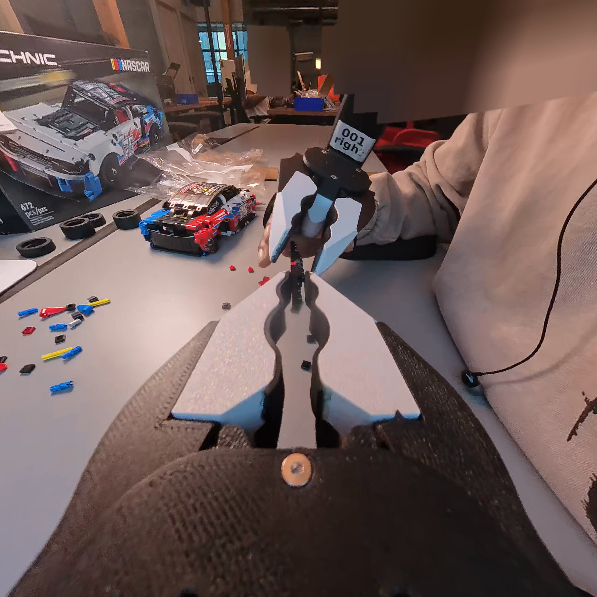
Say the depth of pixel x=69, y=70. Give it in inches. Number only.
17.3
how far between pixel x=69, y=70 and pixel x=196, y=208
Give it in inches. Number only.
14.0
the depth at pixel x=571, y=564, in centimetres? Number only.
14.0
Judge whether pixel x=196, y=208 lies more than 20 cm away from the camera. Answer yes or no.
yes
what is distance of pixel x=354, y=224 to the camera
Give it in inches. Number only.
8.4
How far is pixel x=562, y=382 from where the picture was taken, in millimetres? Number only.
168
